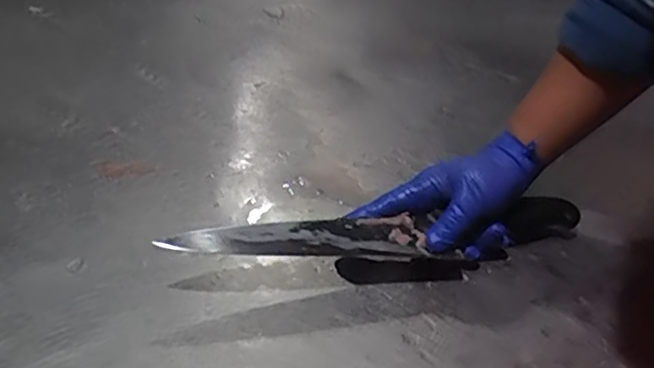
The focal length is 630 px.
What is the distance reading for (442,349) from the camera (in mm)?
480

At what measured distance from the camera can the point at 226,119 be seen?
0.700m

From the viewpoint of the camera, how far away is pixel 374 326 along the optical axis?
1.615 ft

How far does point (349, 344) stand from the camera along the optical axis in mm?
477

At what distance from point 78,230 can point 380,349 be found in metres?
0.284

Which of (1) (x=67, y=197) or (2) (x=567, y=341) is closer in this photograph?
(2) (x=567, y=341)

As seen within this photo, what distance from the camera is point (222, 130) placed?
688 millimetres

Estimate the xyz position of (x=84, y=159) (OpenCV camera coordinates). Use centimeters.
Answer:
(-24.2, -2.5, 63.0)

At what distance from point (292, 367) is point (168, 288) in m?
0.124

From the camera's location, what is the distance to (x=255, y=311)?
48.9 centimetres

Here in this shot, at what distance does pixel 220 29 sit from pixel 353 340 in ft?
1.723

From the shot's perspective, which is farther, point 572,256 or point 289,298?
point 572,256

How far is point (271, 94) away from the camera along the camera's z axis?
74.1 centimetres

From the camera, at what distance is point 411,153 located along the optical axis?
66.2cm

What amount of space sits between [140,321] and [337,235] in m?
0.165

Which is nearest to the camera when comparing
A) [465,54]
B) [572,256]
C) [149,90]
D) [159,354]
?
[159,354]

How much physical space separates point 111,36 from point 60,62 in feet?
0.260

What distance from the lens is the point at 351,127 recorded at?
0.687 m

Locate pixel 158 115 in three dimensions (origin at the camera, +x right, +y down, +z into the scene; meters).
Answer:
(-0.186, -0.076, 0.698)

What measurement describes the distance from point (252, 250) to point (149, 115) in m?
0.276

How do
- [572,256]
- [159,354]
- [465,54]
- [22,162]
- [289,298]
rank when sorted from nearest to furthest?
[159,354] < [289,298] < [572,256] < [22,162] < [465,54]

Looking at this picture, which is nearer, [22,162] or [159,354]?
[159,354]

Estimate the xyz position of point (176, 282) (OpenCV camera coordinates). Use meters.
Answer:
(-0.122, 0.080, 0.512)
